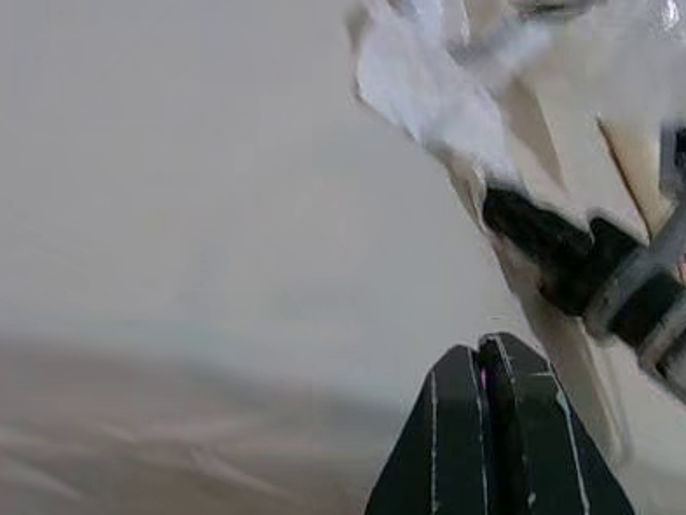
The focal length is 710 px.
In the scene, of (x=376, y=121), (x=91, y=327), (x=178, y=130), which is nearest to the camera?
(x=91, y=327)

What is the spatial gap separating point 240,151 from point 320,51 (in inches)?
5.01

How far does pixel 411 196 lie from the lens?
392 millimetres

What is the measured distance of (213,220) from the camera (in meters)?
0.282

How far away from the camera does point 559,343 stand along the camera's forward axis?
0.415 meters

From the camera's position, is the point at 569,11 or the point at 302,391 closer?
the point at 302,391

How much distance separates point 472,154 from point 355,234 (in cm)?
16.9

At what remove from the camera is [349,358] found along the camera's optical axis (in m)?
0.290

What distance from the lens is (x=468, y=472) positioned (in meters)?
0.072

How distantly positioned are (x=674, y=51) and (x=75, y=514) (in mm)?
457

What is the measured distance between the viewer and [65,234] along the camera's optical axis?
0.238m

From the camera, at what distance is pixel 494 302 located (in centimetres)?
38.5

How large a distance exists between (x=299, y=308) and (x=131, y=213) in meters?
0.071

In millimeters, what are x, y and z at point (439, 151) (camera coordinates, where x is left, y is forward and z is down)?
(-61, 447, -67)

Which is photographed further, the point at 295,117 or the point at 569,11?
the point at 569,11

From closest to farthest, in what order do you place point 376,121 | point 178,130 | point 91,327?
point 91,327 → point 178,130 → point 376,121

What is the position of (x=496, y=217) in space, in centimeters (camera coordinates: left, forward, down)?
(-9.3, 42.5, -2.4)

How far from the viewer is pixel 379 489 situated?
75 millimetres

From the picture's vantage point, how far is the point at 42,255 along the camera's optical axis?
22.9 cm

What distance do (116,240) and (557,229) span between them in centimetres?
25.5

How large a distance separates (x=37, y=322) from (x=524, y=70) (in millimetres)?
390

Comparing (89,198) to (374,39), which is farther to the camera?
(374,39)

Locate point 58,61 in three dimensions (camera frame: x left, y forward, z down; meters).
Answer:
(0.105, 0.280, -0.072)
